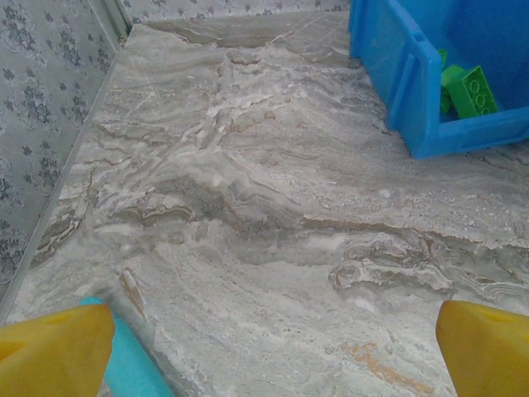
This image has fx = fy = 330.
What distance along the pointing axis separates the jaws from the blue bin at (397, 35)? The blue bin at (397, 35): 10.9 inches.
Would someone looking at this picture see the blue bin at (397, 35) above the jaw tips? Yes.
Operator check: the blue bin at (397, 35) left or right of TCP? Right, as far as I can tell.
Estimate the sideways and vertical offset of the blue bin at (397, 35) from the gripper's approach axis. Move the gripper 4.7 inches to the right and 3.2 inches up.
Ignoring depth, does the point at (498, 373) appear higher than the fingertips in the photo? No.
